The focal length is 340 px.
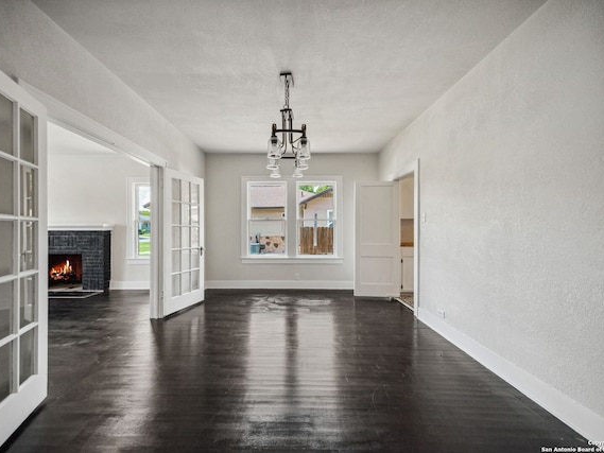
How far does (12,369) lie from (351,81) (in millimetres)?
3506

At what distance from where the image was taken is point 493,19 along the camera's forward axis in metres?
2.45

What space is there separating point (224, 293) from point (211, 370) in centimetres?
355

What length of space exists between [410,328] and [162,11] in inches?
159

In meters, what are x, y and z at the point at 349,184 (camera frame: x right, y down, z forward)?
(0.96, -0.86, 6.99)

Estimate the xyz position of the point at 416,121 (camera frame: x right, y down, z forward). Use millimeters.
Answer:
(1564, -1438, 4743)

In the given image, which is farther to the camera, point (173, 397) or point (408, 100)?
point (408, 100)

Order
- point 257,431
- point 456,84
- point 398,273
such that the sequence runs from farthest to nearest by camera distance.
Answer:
point 398,273
point 456,84
point 257,431

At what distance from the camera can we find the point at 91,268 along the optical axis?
6626mm

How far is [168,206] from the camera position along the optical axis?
15.4 feet

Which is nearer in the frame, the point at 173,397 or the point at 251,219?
the point at 173,397

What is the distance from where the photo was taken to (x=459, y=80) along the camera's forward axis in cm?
347

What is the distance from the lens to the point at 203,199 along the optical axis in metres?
5.88

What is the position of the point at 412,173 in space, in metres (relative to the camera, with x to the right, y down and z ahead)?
(1.65, -0.79, 5.18)

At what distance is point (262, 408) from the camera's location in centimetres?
231

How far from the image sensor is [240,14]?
2356 millimetres

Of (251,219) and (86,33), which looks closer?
(86,33)

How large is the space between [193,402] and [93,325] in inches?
106

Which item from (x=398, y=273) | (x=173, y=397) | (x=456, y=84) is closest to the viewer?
(x=173, y=397)

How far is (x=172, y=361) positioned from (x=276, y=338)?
1110 millimetres

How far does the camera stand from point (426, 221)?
4486 millimetres

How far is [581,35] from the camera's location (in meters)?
2.06

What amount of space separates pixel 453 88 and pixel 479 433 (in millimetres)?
3135
